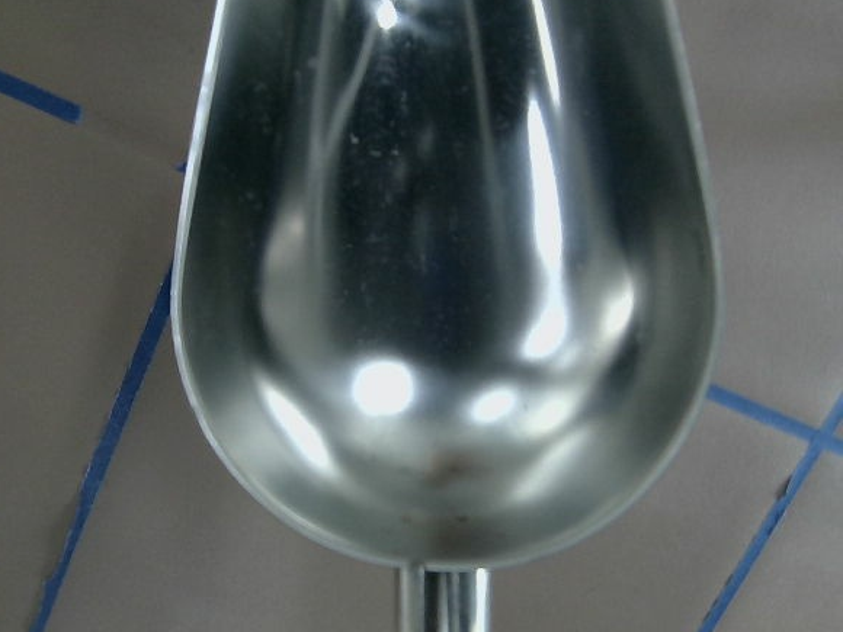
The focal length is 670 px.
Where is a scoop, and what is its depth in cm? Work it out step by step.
Pixel: (460, 359)
Endpoints: (173, 329), (712, 329)
Size in the image = 712 - 173 = 539 px
True size ≈ 12.5 cm
Depth = focal length × true size / size in the image = 670 × 12.5 / 539 = 15.5 cm
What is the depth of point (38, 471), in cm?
37.7
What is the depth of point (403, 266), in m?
0.160
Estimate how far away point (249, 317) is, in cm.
15.5
